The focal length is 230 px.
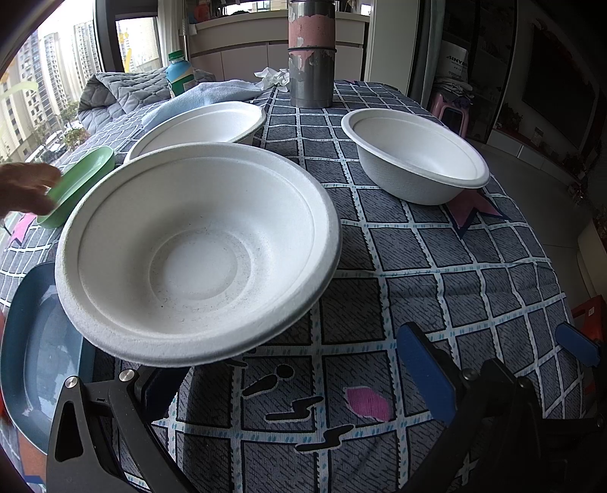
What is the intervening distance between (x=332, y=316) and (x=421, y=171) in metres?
0.098

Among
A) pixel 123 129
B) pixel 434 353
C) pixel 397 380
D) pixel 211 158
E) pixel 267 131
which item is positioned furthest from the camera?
pixel 123 129

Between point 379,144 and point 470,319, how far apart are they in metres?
0.170

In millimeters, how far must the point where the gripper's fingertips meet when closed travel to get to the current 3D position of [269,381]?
42

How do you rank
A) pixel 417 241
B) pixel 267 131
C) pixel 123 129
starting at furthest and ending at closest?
pixel 123 129 > pixel 267 131 > pixel 417 241

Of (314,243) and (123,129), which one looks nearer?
(314,243)

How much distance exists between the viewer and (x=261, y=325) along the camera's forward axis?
0.063m

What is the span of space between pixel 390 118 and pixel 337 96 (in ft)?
0.694

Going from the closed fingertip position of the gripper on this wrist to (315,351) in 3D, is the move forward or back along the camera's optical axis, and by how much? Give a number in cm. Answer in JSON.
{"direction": "back", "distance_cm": 2.6}

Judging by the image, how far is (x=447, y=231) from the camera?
5.90 inches

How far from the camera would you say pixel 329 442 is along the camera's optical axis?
79 millimetres

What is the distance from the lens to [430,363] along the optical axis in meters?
0.073

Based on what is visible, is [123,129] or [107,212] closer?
[107,212]

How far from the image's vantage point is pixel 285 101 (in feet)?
1.019

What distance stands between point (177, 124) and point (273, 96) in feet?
0.687

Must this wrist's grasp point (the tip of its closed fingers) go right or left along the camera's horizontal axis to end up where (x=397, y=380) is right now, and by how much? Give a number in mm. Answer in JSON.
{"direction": "right", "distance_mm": 49}

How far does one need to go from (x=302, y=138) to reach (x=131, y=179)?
17.6cm

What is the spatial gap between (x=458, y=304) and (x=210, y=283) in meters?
0.145

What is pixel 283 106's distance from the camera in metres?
0.294

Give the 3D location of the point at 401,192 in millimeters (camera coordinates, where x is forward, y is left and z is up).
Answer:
(153, -75, 48)

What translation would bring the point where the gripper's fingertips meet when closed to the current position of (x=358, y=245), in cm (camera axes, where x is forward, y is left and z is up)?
(1.1, -3.8, 4.3)

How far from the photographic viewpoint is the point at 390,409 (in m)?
0.087

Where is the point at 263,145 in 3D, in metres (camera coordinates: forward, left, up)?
(0.217, 0.035, 0.116)

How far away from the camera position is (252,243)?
0.128 meters

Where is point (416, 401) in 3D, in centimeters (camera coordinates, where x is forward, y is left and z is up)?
(8.8, -5.8, -7.0)

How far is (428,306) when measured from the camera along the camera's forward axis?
11.7 cm

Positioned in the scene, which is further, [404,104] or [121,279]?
[404,104]
